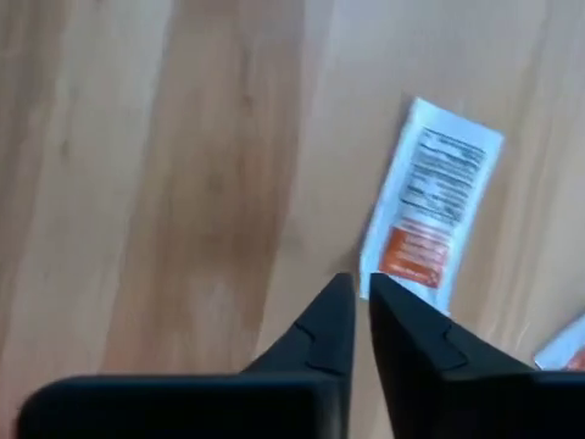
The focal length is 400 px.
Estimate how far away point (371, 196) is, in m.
0.129
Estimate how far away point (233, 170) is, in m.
0.123
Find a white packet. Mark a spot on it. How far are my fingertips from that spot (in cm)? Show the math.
Where the fingertips would meet: pixel (364, 287), depth ≈ 10.9 cm
White packet: pixel (446, 154), depth ≈ 13.0 cm
Ahead = object depth - fingertip depth = 13.0 - 10.9 = 2.1 cm
Right of the fingertips ≈ 2.9 cm
Down from the fingertips ≈ -4.0 cm
Distance = √(ahead² + right² + down²) = √(2.1² + 2.9² + (-4.0)²) = 5.4 cm
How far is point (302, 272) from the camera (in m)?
0.130
